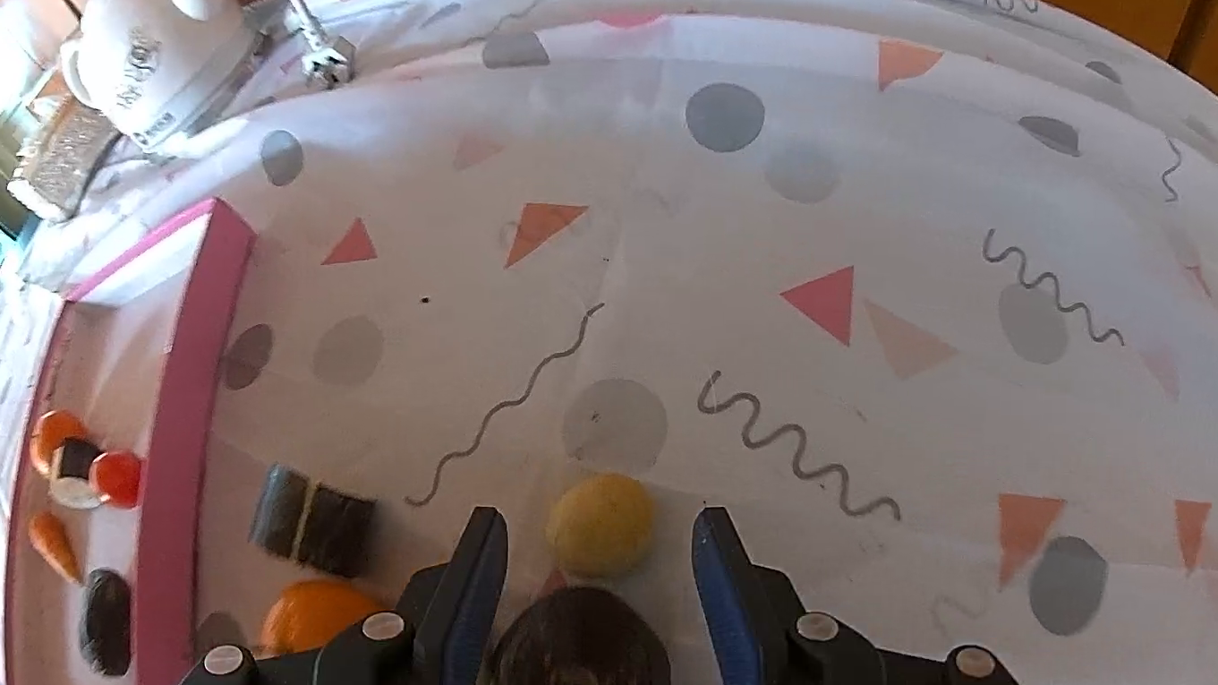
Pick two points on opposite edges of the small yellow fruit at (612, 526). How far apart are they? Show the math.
Physical span ≈ 2.7 cm
Edges: (546, 526), (653, 526)
Span in the image = 653 − 546 = 107 px
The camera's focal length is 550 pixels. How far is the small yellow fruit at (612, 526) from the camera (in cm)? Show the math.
Depth = focal length × physical span ÷ span in the image = 550 × 2.7 ÷ 107 = 13.9 cm
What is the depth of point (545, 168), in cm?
20.7
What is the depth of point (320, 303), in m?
0.20
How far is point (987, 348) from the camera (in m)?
0.14
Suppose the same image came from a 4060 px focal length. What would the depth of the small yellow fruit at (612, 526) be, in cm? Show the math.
Depth = focal length × physical span ÷ span in the image = 4060 × 2.7 ÷ 107 = 102.4 cm
